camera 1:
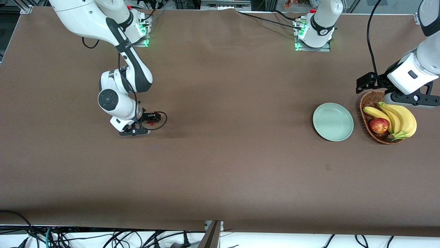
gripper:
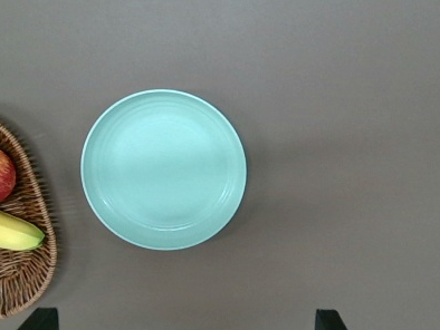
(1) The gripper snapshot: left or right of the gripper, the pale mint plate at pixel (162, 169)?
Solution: Left, no doubt.
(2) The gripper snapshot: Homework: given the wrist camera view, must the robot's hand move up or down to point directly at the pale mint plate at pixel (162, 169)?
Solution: Move up in the image.
